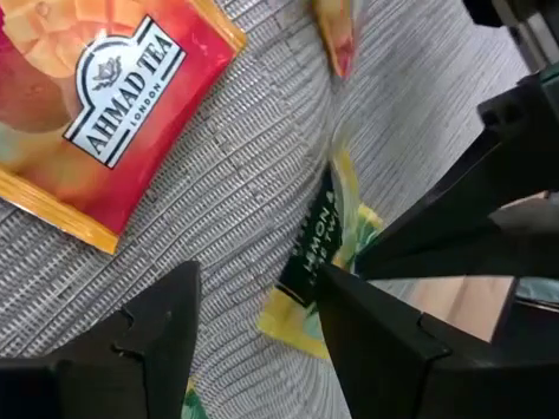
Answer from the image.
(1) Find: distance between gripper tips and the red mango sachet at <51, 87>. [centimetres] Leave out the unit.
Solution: 7.2
